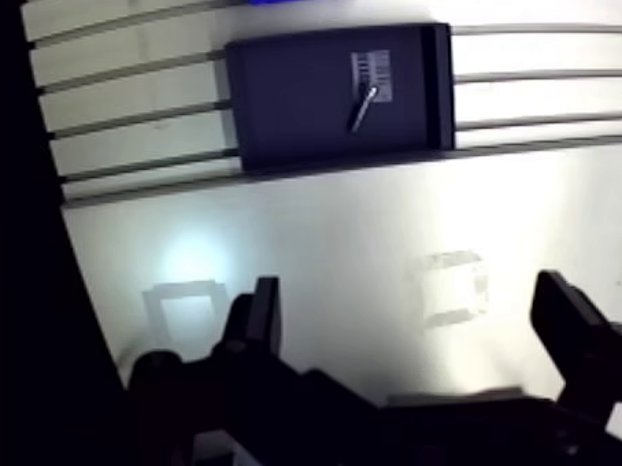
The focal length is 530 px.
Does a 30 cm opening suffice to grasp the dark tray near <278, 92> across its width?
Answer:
yep
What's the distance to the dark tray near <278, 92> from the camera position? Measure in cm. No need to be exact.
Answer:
approx. 49 cm
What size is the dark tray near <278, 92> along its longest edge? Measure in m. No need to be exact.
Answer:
approx. 0.21 m
